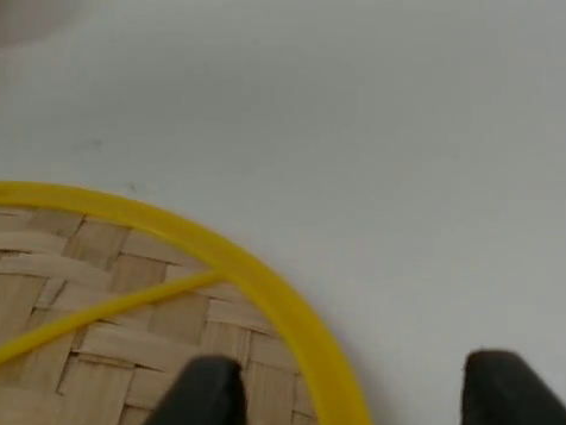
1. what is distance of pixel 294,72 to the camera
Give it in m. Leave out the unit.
0.441
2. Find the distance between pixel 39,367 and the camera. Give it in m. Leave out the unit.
0.274
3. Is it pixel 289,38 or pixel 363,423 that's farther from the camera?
pixel 289,38
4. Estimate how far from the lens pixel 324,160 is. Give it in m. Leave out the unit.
0.395
